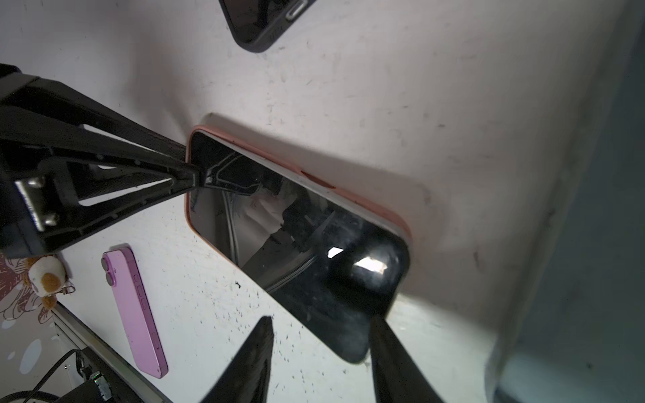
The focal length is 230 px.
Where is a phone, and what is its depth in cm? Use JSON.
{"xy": [117, 261], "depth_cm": 25.5}
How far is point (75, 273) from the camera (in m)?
0.378
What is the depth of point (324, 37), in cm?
10.1
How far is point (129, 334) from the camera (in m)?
0.278
